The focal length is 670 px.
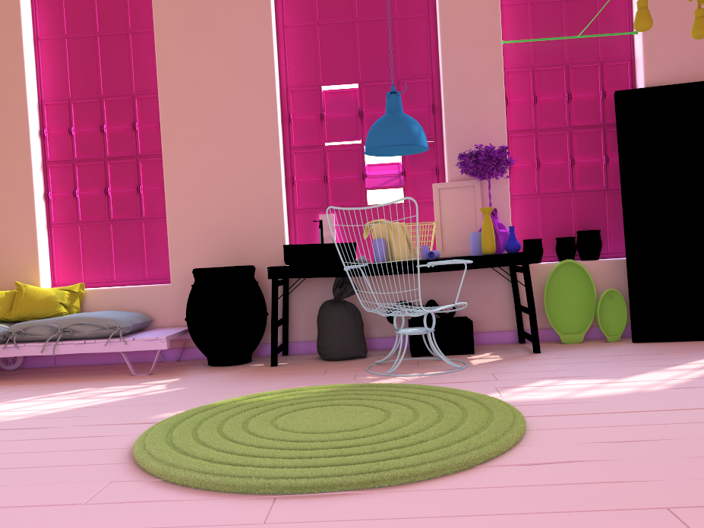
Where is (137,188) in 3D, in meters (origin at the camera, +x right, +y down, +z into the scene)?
(-2.04, -0.71, 6.44)

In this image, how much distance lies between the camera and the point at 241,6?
6170mm

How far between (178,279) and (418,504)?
441cm

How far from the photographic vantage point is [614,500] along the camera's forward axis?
2204 millimetres

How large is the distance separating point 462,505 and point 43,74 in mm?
5999

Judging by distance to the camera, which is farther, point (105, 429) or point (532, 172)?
point (532, 172)

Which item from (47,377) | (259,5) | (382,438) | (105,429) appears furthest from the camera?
(259,5)

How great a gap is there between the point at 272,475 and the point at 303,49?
188 inches

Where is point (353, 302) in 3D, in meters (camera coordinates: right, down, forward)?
(0.01, 0.35, 6.15)

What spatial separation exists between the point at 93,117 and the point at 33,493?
4.64 metres

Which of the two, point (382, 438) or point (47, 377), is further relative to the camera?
point (47, 377)

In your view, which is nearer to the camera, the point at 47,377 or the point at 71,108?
the point at 47,377

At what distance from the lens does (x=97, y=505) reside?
2.45m

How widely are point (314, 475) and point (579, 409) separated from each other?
1.62m

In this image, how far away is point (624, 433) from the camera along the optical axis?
2.98 metres

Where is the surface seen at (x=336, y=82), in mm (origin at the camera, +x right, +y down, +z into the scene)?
(-141, -1696, 6341)

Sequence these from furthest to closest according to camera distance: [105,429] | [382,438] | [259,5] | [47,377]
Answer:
[259,5], [47,377], [105,429], [382,438]

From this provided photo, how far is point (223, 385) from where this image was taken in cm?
478

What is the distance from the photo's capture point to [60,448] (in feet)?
10.8

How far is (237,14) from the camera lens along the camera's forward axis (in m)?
6.17

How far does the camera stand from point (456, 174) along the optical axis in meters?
6.08

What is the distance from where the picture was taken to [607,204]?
6.23 metres

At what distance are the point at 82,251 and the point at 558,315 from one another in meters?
4.50
